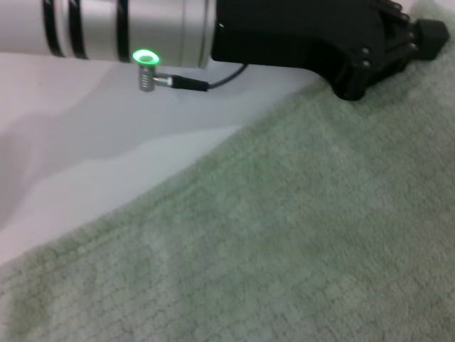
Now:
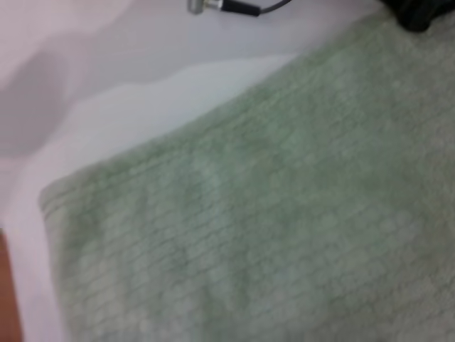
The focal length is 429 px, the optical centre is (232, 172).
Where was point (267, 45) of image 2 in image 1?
[216, 119]
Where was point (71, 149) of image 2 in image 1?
[25, 231]
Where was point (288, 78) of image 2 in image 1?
[234, 148]
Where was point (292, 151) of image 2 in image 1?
[239, 219]
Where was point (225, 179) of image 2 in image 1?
[174, 252]
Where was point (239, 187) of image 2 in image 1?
[187, 259]
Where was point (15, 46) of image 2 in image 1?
out of view
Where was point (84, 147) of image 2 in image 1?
[38, 228]
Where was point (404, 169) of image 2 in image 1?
[348, 232]
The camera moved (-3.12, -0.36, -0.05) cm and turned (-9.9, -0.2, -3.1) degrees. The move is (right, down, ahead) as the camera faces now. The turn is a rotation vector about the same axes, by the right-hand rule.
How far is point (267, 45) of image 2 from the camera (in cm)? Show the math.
Same point in image 1: (216, 119)
Lens distortion: small
Without the rotation = (216, 119) rotated by (9.9, 0.2, 3.1) degrees = (222, 41)
Disparity in x = 222 − 267 = -45 px
Pixels from centre = 222 − 232 = -10 px
Depth = (focal length × move right − pixels from centre × move ahead) ÷ disparity = (429 × (-3.12) − (-10) × (-0.05)) ÷ (-45) = (-1338.48 − 0.5) ÷ (-45) = -1338.98 ÷ (-45) = 29.8 cm
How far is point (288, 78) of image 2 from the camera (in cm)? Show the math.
Same point in image 1: (234, 148)
Lens distortion: small
Without the rotation = (234, 148) rotated by (9.9, 0.2, 3.1) degrees = (239, 72)
Disparity in x = 239 − 288 = -49 px
Pixels from centre = 239 − 232 = 7 px
Depth = (focal length × move right − pixels from centre × move ahead) ÷ disparity = (429 × (-3.12) − 7 × (-0.05)) ÷ (-49) = (-1338.48 − (-0.35)) ÷ (-49) = -1338.13 ÷ (-49) = 27.3 cm
